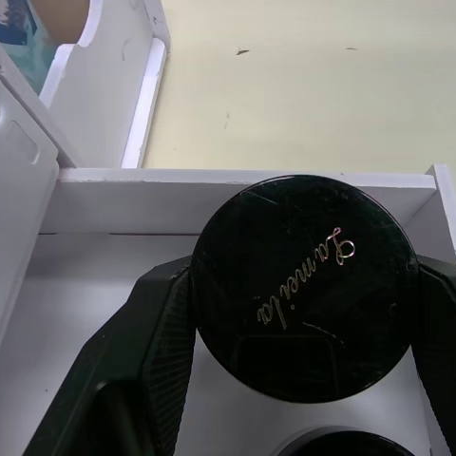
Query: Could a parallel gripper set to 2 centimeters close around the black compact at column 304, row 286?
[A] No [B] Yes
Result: A
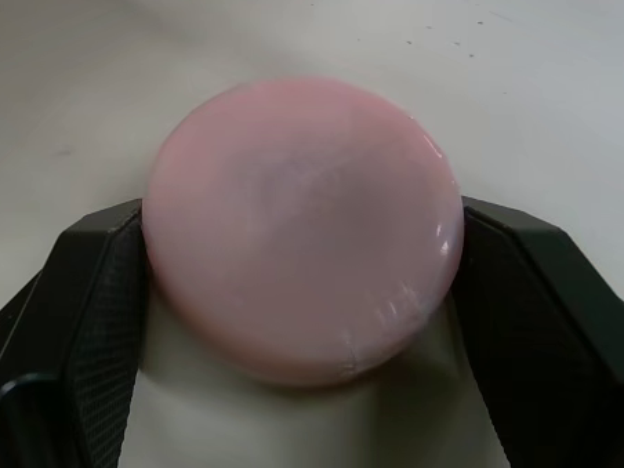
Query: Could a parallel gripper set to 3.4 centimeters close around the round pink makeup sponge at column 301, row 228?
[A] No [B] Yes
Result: A
